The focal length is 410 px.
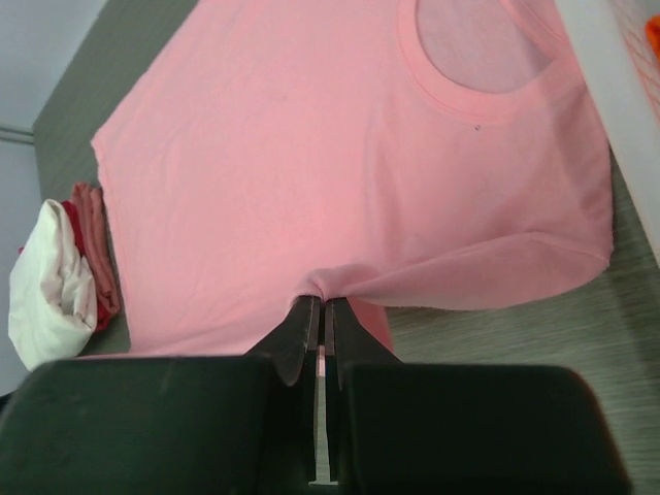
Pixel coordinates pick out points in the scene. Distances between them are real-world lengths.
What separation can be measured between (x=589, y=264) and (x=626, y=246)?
0.069ft

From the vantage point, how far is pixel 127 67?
0.574m

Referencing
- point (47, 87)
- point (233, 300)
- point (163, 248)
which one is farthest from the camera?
point (47, 87)

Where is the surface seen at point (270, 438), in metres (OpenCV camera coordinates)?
(-0.007, 0.022, 0.046)

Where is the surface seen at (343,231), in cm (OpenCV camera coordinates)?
(1.0, -1.3, 33.8)

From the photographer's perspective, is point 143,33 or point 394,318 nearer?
point 394,318

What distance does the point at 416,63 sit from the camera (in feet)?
0.960

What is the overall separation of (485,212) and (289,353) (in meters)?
0.216

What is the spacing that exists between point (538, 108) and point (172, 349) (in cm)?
46.4

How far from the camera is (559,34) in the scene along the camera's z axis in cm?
23.5

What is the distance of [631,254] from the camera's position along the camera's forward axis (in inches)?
8.51

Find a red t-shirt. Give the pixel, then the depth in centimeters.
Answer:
(88,233), 60.4 centimeters

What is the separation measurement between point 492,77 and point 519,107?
2.8 centimetres

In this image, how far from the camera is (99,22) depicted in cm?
63.0

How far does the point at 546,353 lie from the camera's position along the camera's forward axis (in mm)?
244

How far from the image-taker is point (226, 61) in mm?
431

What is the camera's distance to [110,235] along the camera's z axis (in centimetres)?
61.9

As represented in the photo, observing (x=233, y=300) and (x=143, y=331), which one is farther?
(x=143, y=331)
